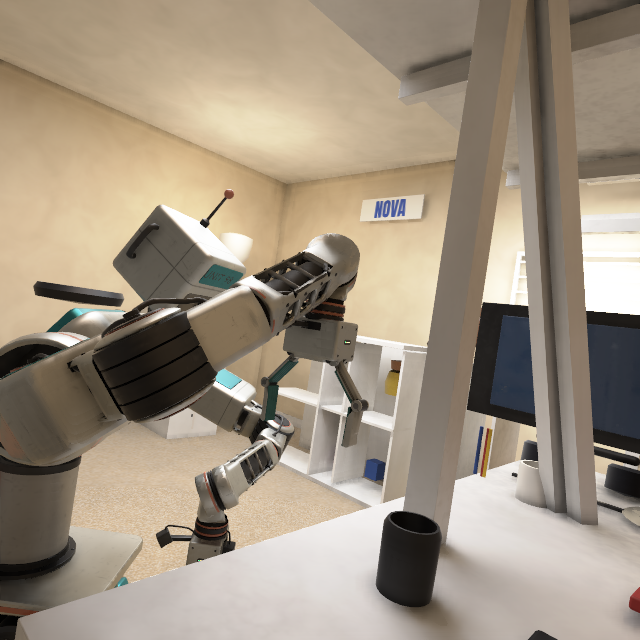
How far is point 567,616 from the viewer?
73.6 cm

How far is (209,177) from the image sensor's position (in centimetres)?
470.4

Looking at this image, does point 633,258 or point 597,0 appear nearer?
point 597,0

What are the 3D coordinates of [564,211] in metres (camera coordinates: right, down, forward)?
(0.550, -0.244, 1.035)

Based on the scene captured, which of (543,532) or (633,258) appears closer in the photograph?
(543,532)

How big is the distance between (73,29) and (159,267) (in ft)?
9.296

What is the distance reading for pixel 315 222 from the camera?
16.576 ft

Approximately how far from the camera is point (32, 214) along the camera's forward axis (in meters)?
3.621

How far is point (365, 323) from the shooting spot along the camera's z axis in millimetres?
4434

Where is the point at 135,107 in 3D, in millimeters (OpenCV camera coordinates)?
(-1556, -1793, 3882)

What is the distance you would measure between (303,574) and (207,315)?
50.6 centimetres

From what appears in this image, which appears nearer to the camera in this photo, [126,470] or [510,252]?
[126,470]

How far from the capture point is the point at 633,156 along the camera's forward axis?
170.8 centimetres

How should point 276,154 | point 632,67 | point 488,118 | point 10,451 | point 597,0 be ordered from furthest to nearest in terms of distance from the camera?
point 276,154 > point 632,67 > point 597,0 > point 488,118 > point 10,451

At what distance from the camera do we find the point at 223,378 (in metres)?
1.260

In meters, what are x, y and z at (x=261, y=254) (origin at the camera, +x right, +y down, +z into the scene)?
(-0.672, -0.753, 5.289)

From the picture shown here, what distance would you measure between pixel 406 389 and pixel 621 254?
1.667 m

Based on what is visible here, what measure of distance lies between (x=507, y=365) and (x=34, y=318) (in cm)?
365.3

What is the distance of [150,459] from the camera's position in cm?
326.4

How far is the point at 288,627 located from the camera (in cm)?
61.0

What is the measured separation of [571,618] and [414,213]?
3697 millimetres

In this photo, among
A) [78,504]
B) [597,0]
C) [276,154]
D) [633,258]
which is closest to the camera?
[597,0]

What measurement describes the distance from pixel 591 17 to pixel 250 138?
348.5 centimetres
